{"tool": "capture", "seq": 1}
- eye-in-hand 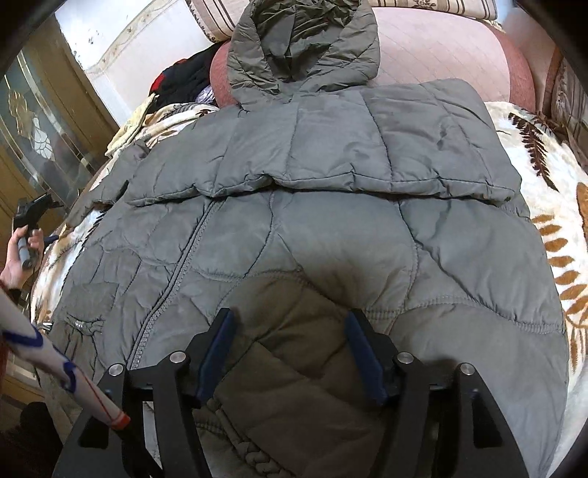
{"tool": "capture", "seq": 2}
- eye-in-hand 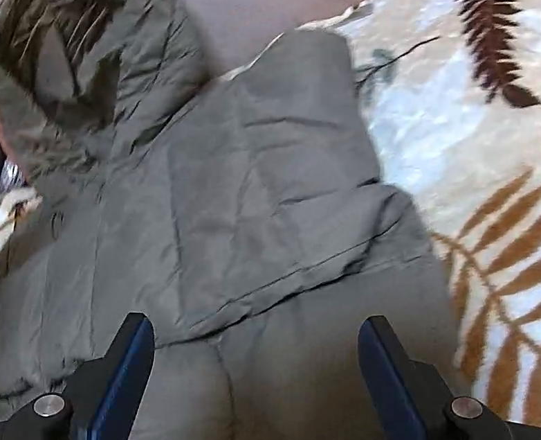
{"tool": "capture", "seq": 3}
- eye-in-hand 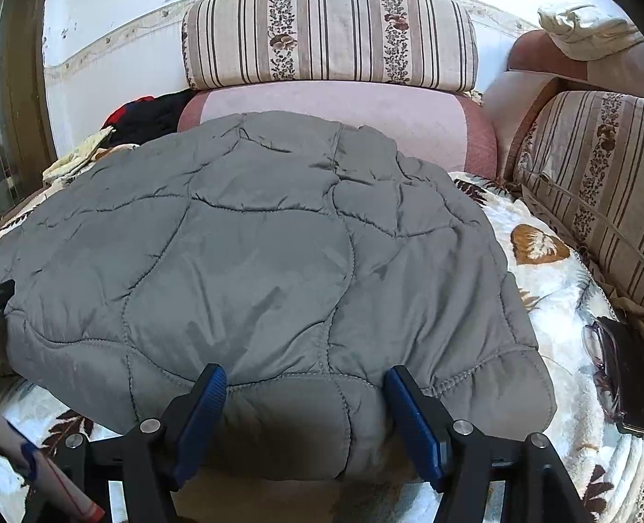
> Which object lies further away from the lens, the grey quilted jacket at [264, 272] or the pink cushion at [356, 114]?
The pink cushion.
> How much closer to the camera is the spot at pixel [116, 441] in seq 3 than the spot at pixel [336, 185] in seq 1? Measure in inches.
3.5 in.
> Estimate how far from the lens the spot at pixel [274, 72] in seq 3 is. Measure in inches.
About 22.9 in.
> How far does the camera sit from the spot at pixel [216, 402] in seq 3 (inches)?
About 3.4 in.
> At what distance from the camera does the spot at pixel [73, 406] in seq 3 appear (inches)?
About 3.9 in.
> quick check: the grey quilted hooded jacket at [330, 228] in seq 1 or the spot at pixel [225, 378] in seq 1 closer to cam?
The spot at pixel [225, 378] in seq 1.
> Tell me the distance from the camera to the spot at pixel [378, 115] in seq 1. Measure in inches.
About 6.5 in.
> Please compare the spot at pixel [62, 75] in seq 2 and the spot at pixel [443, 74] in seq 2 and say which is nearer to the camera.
The spot at pixel [443, 74] in seq 2.
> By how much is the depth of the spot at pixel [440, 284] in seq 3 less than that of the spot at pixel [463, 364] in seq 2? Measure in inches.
1.2 in.
